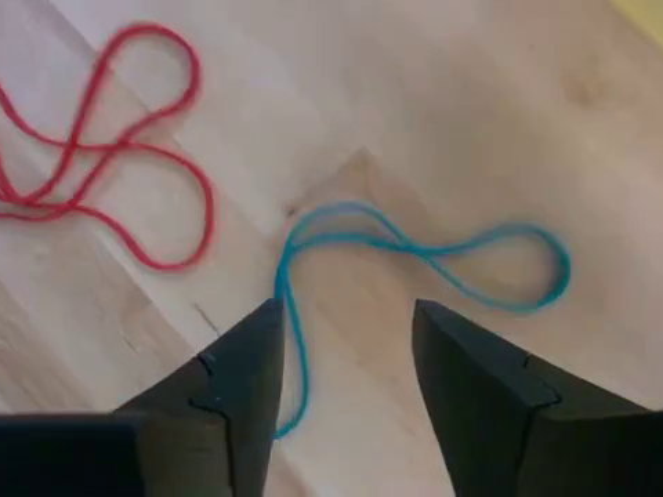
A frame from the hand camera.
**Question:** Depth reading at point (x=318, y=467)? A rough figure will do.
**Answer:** About 15 cm.

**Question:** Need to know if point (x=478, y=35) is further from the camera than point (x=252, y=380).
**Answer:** Yep.

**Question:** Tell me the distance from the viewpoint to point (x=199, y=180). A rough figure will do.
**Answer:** About 15 cm.

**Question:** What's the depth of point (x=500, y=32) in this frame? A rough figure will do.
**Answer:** About 13 cm.

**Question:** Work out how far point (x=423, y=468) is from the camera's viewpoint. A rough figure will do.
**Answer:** About 14 cm.

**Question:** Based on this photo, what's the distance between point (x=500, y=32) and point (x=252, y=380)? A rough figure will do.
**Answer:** About 12 cm.

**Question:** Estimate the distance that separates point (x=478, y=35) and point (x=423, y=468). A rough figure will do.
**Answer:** About 13 cm.

